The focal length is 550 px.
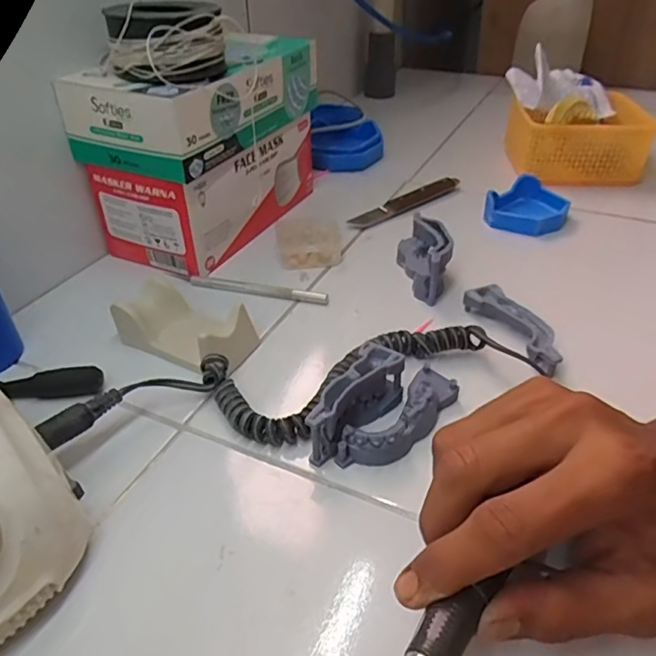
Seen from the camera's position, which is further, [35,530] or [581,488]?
[35,530]

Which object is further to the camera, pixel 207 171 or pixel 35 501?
pixel 207 171

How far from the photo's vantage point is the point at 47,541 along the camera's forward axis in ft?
0.773

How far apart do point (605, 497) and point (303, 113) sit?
0.436m

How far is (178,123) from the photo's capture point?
1.221ft

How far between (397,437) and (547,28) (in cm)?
80.5

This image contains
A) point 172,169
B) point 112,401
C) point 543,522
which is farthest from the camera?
point 172,169

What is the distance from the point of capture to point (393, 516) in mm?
279

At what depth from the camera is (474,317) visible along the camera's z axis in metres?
0.407

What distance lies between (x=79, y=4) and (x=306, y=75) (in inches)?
19.76

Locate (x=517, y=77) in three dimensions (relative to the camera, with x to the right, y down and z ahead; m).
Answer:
(0.213, -0.282, 0.619)

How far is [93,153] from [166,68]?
0.281 feet

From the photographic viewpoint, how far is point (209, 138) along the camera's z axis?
40.3 cm

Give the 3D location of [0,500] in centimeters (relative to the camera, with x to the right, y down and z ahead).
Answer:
(-13.4, 7.1, 22.5)

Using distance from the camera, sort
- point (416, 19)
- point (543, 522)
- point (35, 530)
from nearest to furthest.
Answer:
1. point (543, 522)
2. point (35, 530)
3. point (416, 19)

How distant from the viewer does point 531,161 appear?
1.935 feet

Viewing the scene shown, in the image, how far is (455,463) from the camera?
0.716 feet

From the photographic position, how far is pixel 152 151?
1.275ft

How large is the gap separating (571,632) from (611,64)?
3.727 ft

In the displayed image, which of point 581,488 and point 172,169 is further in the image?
point 172,169

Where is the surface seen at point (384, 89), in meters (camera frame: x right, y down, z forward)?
(0.088, -0.368, 0.848)

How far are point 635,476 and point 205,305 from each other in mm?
332

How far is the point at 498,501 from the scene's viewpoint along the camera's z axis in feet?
0.657
